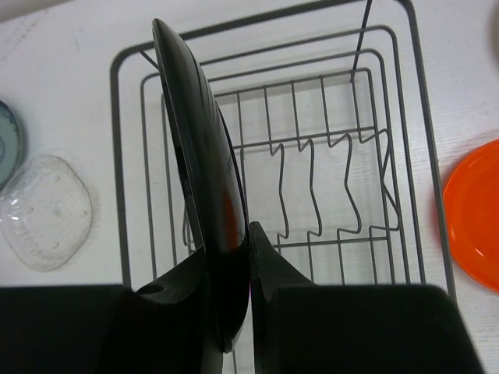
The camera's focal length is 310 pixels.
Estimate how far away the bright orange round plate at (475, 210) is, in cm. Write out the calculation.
True size ≈ 11.8 cm
Edge pixels: (470, 151), (470, 276)
Apparent size = 276 − 151 = 125 px
Distance from the camera = focal length × true size / apparent size = 310 × 11.8 / 125 = 29.3 cm
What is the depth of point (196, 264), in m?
0.092
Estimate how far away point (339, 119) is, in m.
0.332
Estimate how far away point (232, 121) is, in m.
0.362
